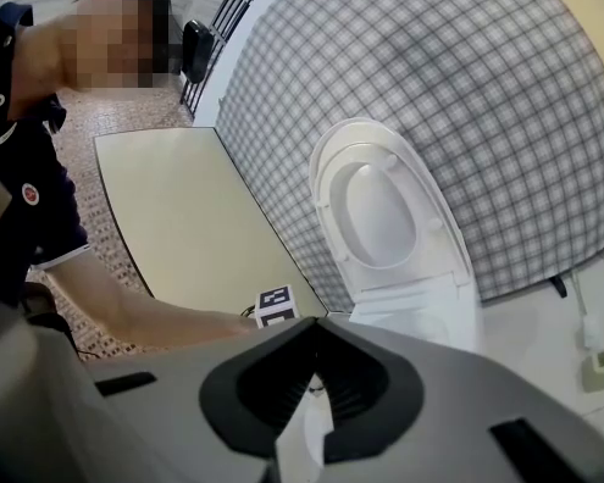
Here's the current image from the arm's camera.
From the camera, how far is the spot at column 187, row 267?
about 884 millimetres
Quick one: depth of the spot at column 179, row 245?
about 887 millimetres
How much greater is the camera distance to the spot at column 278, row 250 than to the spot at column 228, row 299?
about 321 millimetres
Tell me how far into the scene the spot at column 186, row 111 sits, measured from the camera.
about 2578 millimetres
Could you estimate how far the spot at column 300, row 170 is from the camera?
about 880 millimetres
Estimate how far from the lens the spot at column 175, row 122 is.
about 2417 millimetres
